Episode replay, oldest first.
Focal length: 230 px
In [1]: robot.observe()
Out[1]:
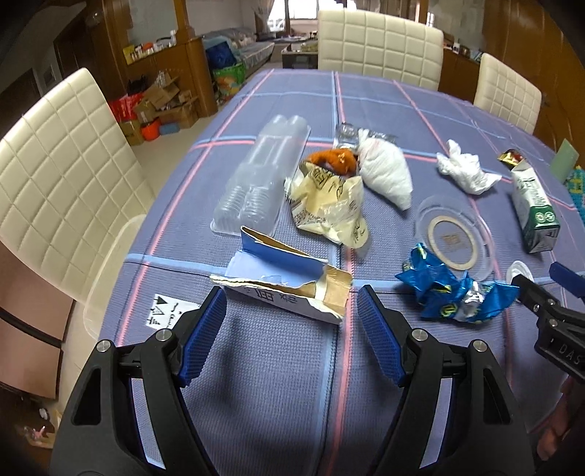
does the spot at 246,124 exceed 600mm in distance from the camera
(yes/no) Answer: no
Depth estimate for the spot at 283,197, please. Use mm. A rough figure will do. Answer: I'd estimate 190mm.
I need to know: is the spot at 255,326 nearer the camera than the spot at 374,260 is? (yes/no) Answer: yes
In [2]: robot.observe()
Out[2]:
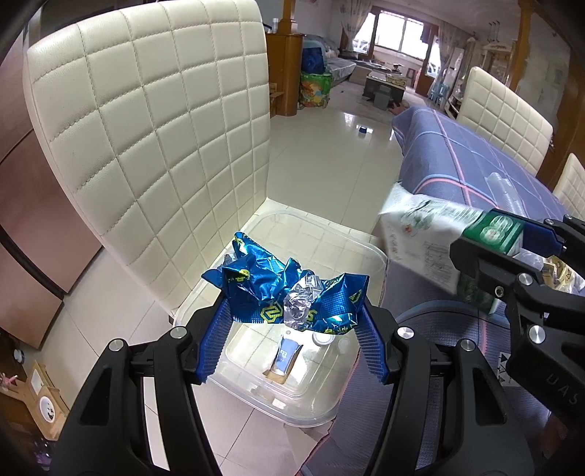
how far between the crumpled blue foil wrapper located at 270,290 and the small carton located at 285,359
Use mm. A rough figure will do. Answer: They're about 290mm apart.
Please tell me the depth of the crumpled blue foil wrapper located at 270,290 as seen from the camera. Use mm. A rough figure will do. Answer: Roughly 99mm from the viewpoint.
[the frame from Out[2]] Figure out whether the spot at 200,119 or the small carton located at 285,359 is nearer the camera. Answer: Closer: the spot at 200,119
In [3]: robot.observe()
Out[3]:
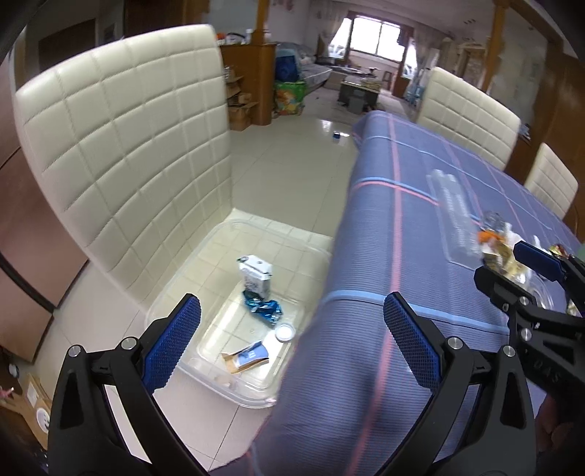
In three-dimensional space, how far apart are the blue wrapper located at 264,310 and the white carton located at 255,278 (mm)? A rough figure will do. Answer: They're about 81mm apart.
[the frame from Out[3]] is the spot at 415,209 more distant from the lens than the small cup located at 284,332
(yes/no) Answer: no
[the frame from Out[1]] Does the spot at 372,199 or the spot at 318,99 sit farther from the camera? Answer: The spot at 318,99 is the more distant one.
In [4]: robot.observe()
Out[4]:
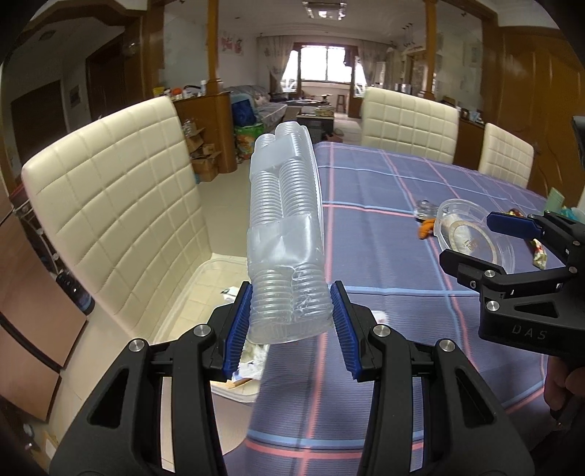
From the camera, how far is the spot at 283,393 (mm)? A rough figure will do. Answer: Its depth is about 147mm.
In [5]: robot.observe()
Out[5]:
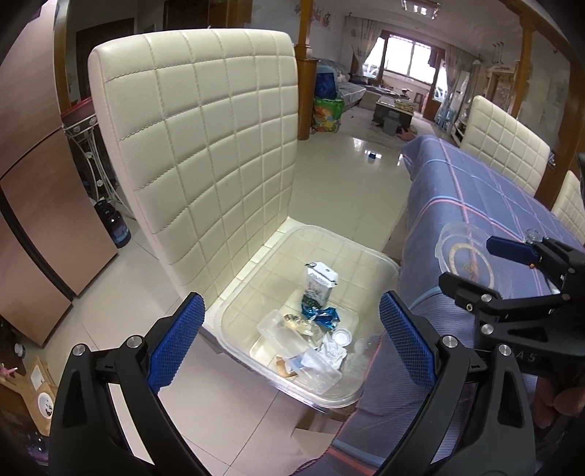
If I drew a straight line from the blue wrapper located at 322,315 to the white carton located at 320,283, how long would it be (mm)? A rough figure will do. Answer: That's roughly 71mm.
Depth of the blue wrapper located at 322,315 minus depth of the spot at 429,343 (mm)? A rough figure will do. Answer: The blue wrapper located at 322,315 is 357mm farther back.
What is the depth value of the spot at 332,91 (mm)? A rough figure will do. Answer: Around 2227mm.
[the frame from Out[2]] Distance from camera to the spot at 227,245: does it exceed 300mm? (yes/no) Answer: yes
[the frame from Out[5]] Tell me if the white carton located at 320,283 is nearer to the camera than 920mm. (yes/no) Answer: yes
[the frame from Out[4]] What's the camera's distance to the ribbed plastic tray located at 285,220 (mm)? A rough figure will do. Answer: Somewhere near 137mm.
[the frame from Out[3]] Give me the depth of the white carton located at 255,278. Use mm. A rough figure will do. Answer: Maybe 391mm.
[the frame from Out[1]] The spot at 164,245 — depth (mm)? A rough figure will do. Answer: Roughly 167mm.
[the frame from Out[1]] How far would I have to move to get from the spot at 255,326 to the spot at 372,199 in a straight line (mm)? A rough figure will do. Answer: 141mm
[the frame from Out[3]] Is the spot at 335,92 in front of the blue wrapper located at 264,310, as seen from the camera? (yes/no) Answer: no
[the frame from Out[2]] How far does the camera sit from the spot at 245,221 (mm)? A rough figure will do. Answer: It's roughly 543mm from the lens.
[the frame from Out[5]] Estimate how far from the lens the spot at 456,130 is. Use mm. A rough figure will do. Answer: I'd say 3309mm.
